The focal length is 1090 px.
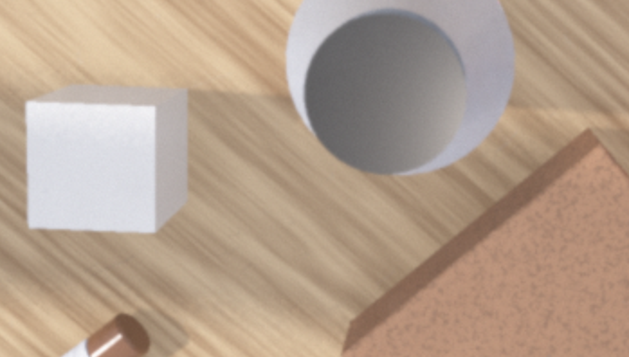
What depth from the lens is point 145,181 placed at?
0.343 m

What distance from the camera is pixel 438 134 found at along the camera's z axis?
20.0 cm

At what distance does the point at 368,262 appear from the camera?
38.0 centimetres

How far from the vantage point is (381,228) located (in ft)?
1.236

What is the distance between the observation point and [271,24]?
366mm

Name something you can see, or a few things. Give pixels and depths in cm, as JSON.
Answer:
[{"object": "cube", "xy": [107, 157], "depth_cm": 34.2}, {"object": "bottle", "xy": [401, 60], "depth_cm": 19.7}]

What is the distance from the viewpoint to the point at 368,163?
20.2 cm
